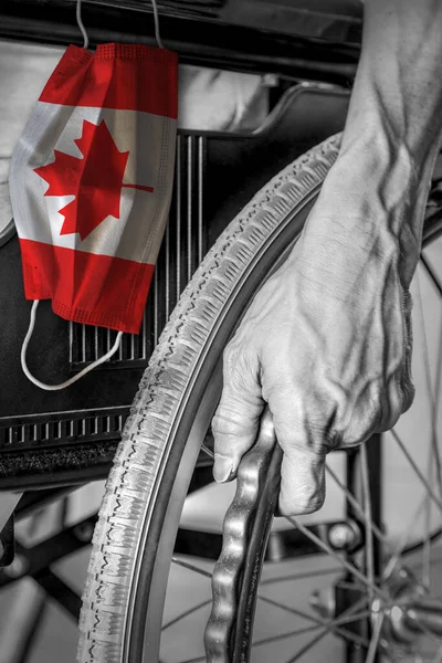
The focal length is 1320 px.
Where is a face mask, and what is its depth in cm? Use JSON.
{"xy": [95, 187], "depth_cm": 77.9}
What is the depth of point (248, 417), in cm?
68.5
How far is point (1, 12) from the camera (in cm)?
73.9
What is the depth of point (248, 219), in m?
0.774
